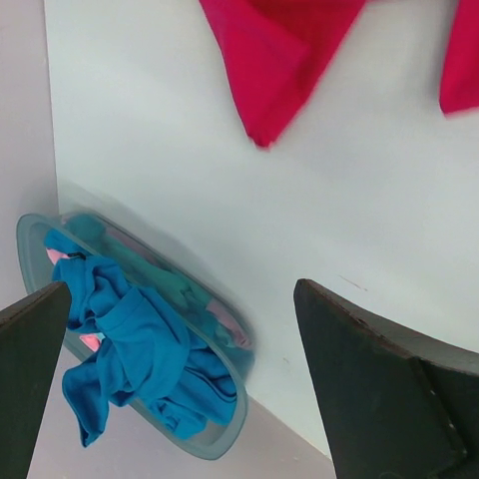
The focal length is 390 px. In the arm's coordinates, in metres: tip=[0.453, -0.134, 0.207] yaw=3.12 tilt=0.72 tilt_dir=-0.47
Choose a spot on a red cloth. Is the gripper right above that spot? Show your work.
Red cloth: at (471, 82)
Spot straight below the gripper: (351, 148)
Gap right in the image: about 0.056 m
Gap up in the image: about 0.051 m
Image right, in the arm's axes = (cos(yaw), sin(yaw)) = (cos(3.12), sin(3.12)) = (-1.000, 0.022)
Image up, in the arm's axes = (-sin(yaw), cos(yaw)) = (-0.022, -1.000)
Move = gap right * image right + gap up * image up = 0.056 * (-1.000, 0.022) + 0.051 * (-0.022, -1.000) = (-0.057, -0.050) m
Goal = tip + move = (0.453, -0.134) + (-0.057, -0.050) = (0.396, -0.184) m
Length of the move = sqrt((-0.057)^2 + (-0.050)^2) = 0.076 m
Lined up (within 0.02 m)? 0.076 >= 0.02, so no
